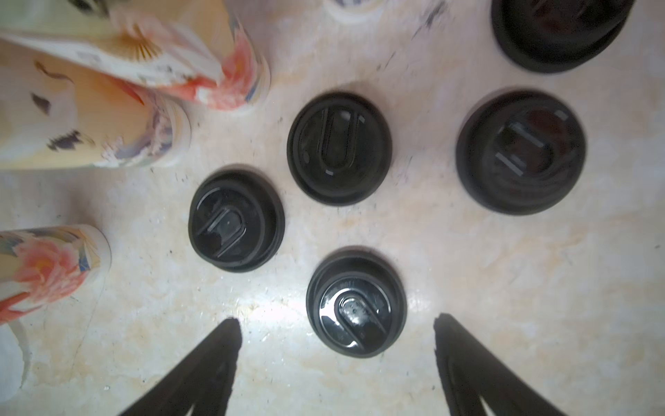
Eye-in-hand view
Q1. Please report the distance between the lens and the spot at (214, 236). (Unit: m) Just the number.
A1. 0.205

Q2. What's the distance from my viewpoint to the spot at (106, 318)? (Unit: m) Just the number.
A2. 0.250

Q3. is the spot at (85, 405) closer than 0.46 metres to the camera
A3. Yes

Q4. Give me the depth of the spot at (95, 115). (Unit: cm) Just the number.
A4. 13.8

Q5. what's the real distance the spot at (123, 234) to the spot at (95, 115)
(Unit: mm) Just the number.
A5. 147

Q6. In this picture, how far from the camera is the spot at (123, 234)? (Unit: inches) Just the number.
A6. 9.4

